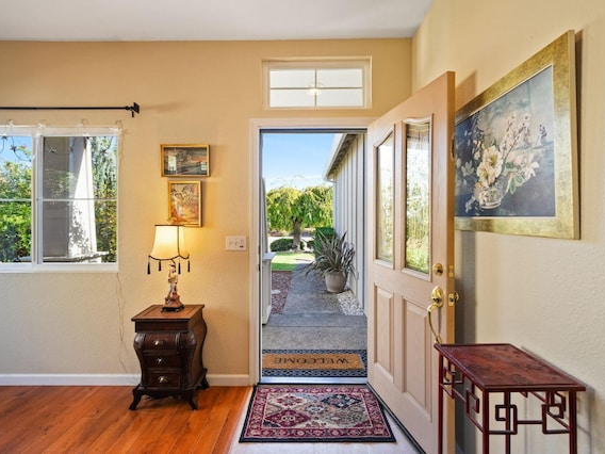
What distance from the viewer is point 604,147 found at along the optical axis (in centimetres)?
93

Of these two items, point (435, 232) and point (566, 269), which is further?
point (435, 232)

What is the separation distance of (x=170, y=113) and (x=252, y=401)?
7.67 feet

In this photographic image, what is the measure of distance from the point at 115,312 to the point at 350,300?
3.63 metres

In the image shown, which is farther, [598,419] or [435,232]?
[435,232]

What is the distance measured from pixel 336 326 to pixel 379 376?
67.6 inches

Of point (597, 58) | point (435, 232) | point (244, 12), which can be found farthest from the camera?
point (244, 12)

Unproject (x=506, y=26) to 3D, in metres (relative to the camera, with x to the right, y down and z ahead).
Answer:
(0.90, -0.89, 1.38)

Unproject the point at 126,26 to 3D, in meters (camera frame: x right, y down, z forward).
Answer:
(-1.32, -1.51, 2.36)

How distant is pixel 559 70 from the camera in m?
1.05

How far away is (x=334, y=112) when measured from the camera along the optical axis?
8.29ft

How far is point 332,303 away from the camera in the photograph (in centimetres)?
514

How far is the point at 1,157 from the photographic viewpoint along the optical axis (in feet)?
8.64

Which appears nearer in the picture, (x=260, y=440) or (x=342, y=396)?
(x=260, y=440)

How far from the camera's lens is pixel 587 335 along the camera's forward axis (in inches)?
39.0

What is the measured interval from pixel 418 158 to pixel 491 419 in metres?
1.37

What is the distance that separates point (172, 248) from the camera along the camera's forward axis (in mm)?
2339

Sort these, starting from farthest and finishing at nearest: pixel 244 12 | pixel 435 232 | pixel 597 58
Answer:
1. pixel 244 12
2. pixel 435 232
3. pixel 597 58

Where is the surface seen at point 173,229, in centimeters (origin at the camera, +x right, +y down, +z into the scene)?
(-97, 2, 237)

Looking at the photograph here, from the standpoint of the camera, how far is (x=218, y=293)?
2563 mm

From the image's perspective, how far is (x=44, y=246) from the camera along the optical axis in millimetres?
2630

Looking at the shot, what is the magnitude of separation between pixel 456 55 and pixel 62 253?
3.26 m

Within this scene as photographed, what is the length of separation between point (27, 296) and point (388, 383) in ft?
9.52
